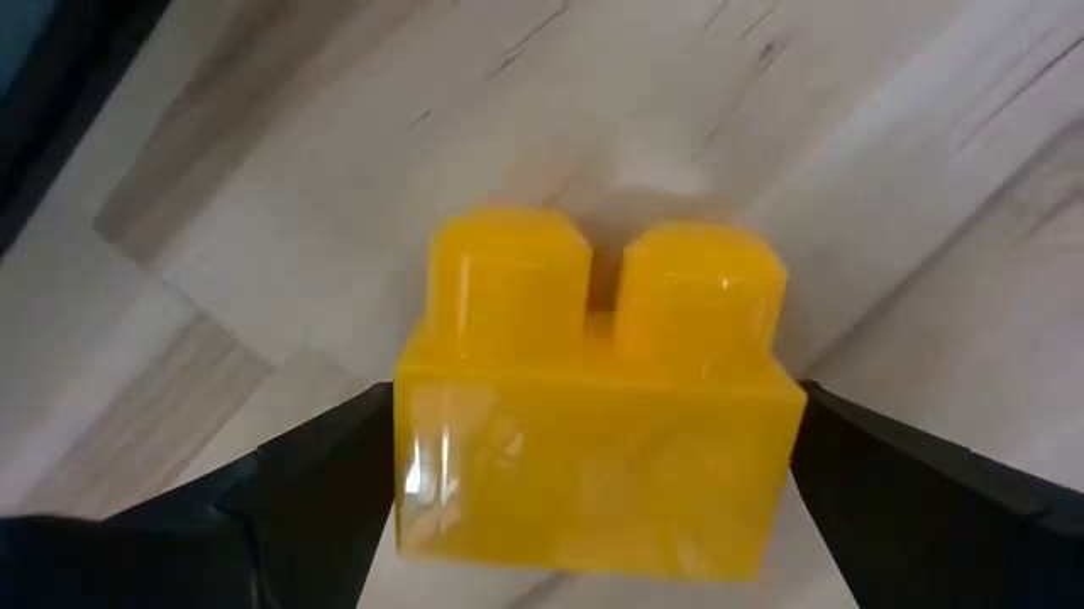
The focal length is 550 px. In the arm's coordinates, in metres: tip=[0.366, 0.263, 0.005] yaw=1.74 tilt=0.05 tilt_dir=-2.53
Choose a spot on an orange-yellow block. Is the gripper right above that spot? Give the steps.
Orange-yellow block: at (597, 425)
Going straight down, the gripper lands at: (597, 405)
Error right in the image ≈ -0.002 m
Error up in the image ≈ 0.008 m (measured in the arm's xy plane; from this camera angle, the point appears below the landing spot)
Image right, in the arm's axes = (cos(yaw), sin(yaw)) = (cos(1.74), sin(1.74)) = (-0.168, 0.986)
Image up, in the arm's axes = (-sin(yaw), cos(yaw)) = (-0.986, -0.168)
Move = error right × image right + error up × image up = -0.002 × (-0.168, 0.986) + 0.008 × (-0.986, -0.168) = (-0.008, -0.003) m
Goal = tip + move = (0.366, 0.263) + (-0.008, -0.003) = (0.358, 0.260) m
Length of the move = √((-0.008)² + (-0.003)²) = 0.009 m
Lined up (within 0.02 m)? 0.009 < 0.02, so yes
